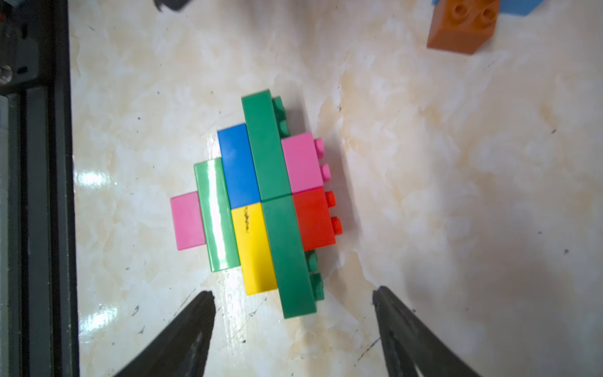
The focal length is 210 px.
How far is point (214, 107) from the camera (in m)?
0.171
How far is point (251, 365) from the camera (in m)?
0.150
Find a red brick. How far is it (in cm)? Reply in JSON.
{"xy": [315, 221], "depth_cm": 12.5}
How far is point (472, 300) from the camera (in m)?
0.138
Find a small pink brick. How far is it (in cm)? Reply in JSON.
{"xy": [187, 220], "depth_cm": 13.3}
